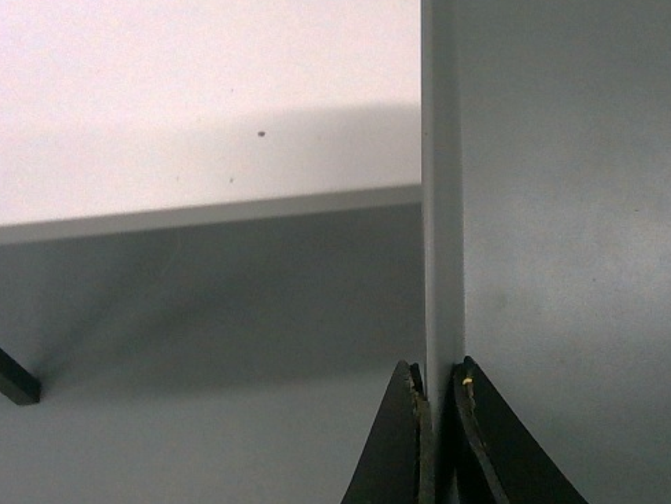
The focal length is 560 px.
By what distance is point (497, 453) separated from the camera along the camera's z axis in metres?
0.072

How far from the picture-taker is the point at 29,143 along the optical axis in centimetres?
28.1

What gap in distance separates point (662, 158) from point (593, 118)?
17 mm

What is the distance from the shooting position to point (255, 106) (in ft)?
0.931

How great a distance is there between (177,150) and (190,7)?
86mm

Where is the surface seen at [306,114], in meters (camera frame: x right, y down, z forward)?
(-0.014, -0.069, 0.281)

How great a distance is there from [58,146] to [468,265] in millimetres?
239

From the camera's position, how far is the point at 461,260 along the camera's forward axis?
4.20 inches

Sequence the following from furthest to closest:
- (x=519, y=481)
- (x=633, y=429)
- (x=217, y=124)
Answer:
(x=217, y=124)
(x=633, y=429)
(x=519, y=481)

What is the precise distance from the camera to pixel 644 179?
0.368 feet

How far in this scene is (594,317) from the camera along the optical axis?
0.343 feet

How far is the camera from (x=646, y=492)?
0.098m

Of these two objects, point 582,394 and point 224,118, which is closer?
point 582,394

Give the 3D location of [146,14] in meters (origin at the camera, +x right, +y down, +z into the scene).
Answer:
(-0.100, -0.126, 0.304)

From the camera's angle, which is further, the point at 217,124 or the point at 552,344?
the point at 217,124

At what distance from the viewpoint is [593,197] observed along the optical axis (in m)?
0.111

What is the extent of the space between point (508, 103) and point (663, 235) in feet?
0.139

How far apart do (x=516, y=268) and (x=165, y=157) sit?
8.25 inches

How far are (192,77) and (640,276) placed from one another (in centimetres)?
24.6

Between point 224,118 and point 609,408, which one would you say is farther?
point 224,118

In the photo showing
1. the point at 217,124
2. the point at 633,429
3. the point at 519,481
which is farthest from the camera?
the point at 217,124

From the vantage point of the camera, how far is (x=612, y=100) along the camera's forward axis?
116mm

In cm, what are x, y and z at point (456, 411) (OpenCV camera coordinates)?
(1.9, 2.5, 8.4)
